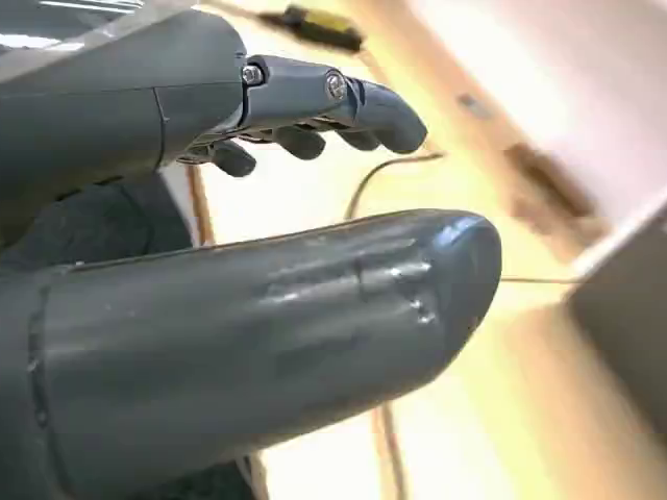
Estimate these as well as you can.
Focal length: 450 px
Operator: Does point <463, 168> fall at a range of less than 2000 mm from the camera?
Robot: Yes
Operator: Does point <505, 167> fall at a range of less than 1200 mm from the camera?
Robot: Yes
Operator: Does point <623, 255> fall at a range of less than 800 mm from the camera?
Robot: Yes
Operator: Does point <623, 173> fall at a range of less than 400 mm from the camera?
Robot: No
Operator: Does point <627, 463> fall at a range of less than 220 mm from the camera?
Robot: No
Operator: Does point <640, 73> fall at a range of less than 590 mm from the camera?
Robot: No
